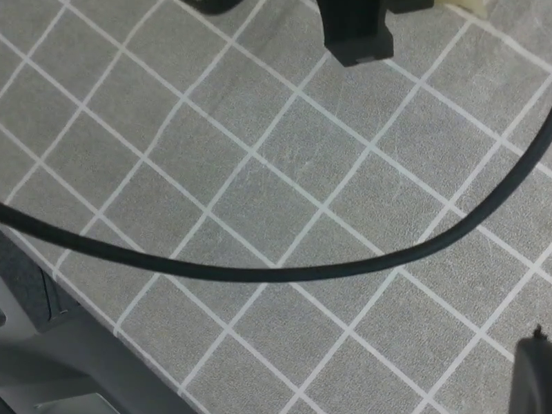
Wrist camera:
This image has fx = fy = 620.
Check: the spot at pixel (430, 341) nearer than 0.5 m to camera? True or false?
true

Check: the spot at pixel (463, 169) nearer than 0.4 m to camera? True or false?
true

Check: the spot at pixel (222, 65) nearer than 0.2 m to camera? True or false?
false

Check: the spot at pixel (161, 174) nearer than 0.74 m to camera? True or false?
true

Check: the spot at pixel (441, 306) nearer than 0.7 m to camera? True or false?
true

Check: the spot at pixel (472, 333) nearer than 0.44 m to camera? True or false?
true

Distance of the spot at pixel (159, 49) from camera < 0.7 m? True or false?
true

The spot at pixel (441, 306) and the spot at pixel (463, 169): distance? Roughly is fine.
approx. 0.07 m

